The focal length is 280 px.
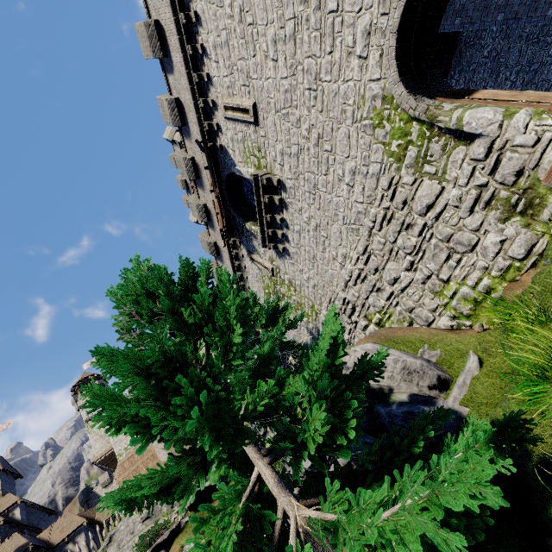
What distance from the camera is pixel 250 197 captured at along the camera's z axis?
16312mm

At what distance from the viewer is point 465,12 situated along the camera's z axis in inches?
429

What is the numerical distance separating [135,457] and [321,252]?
114 ft

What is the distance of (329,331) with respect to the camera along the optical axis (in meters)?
2.95

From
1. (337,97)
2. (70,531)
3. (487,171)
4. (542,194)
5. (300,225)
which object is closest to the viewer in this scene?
(542,194)

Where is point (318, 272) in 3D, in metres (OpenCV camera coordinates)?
(2.07, -0.19, 13.40)

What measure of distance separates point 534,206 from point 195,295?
700 centimetres

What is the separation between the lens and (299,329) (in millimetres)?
17953

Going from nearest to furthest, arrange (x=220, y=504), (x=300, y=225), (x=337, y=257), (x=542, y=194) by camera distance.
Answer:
(x=220, y=504) → (x=542, y=194) → (x=337, y=257) → (x=300, y=225)

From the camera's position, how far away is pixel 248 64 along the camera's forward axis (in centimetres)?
1037

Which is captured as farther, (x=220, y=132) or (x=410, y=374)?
(x=220, y=132)

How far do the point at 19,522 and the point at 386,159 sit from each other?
163ft

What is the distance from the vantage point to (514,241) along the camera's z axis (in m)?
6.14

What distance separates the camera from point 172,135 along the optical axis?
29531mm

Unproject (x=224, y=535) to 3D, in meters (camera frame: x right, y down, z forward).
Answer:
(-0.47, 2.36, 2.52)

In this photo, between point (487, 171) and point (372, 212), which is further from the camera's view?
point (372, 212)

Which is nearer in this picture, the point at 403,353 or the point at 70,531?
the point at 403,353

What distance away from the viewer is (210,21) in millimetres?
10805

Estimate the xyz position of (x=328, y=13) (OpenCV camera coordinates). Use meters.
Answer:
(1.40, -7.07, 7.43)

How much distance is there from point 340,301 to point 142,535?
1705cm

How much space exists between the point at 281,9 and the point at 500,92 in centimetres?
661

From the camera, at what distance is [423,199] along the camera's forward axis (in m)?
7.60

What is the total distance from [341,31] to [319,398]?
914 cm
